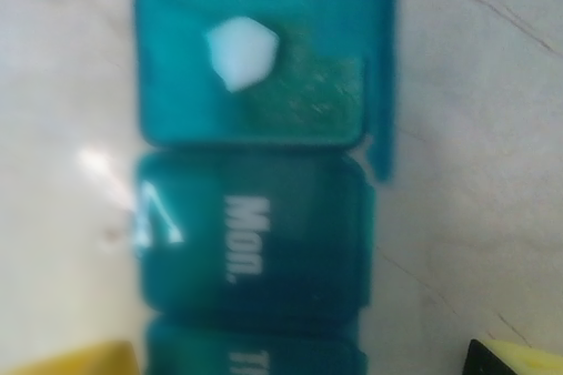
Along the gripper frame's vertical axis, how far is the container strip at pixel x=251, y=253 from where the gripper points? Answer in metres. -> 0.024 m up.
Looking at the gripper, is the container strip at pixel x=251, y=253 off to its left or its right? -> Left, judging by the image.
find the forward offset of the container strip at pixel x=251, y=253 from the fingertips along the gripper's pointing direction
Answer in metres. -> 0.006 m.
